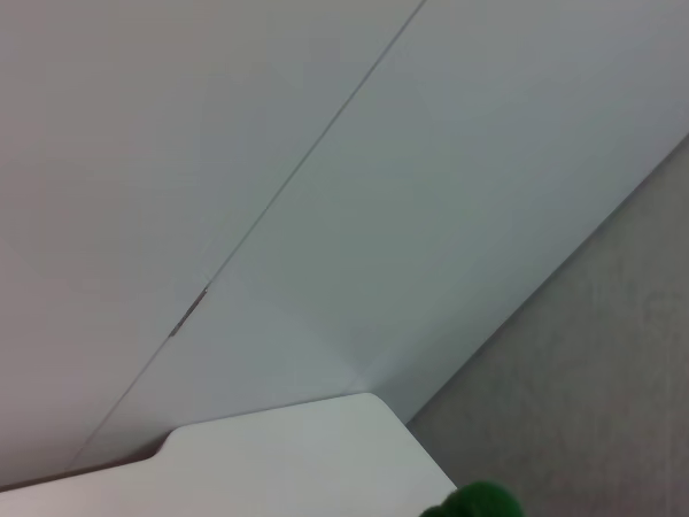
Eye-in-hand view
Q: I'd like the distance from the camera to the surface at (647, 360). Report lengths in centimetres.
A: approximately 104.9 cm
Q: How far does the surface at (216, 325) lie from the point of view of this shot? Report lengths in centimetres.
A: approximately 52.1 cm
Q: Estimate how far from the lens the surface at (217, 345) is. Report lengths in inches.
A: approximately 21.4 in
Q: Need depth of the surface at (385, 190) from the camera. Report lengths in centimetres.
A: approximately 54.2 cm
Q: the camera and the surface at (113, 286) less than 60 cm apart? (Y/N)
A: Y
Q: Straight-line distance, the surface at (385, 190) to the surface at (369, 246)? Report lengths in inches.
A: approximately 2.8 in
